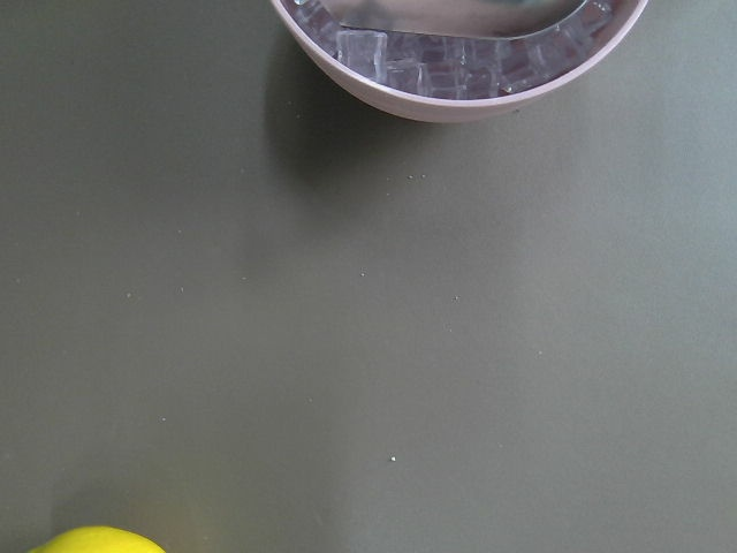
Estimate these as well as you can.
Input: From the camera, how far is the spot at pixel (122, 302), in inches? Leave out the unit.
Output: 13
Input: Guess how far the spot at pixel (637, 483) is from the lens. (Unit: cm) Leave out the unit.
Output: 32
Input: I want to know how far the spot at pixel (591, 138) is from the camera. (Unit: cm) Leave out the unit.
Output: 34
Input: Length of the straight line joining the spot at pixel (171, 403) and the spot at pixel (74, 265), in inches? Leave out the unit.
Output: 4
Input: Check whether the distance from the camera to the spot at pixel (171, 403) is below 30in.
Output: Yes
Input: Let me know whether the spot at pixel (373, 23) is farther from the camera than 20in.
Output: No
